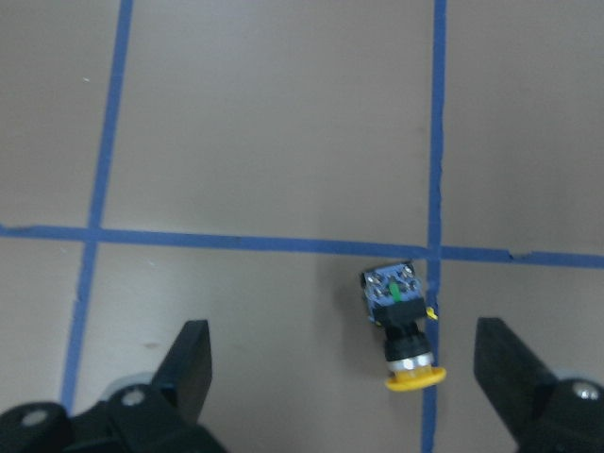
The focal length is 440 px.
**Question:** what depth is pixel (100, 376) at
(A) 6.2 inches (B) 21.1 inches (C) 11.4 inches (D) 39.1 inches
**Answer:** C

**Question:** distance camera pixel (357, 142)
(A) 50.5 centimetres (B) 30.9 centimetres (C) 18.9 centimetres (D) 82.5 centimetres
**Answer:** B

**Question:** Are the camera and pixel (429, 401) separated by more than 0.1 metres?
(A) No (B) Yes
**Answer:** B

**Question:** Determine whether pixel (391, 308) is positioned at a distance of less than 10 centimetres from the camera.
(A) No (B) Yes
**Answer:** A

